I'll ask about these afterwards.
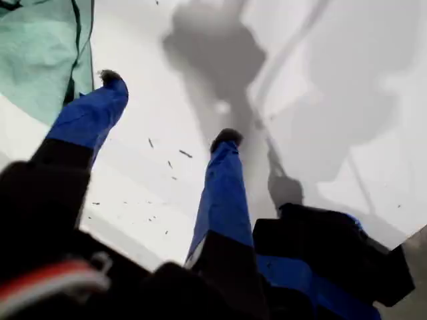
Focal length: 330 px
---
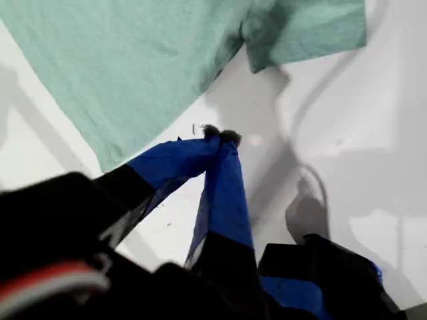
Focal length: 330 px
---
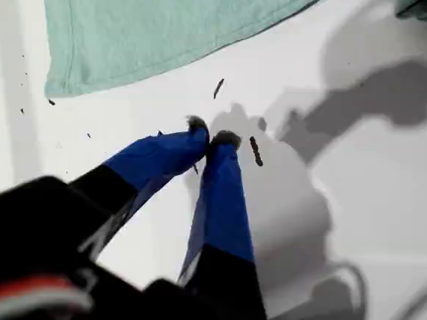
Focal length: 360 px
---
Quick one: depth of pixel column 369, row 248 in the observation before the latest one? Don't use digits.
twenty-seven centimetres

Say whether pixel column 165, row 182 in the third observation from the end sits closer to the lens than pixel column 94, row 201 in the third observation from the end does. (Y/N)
Y

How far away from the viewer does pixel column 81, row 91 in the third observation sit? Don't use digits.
twenty-four centimetres

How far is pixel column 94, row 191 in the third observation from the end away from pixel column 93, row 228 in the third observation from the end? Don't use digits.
six centimetres

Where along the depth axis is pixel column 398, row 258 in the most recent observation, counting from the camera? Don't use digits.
fourteen centimetres

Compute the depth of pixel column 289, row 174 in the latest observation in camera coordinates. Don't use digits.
sixteen centimetres

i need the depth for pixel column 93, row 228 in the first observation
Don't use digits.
forty-one centimetres

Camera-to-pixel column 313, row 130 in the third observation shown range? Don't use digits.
fifteen centimetres

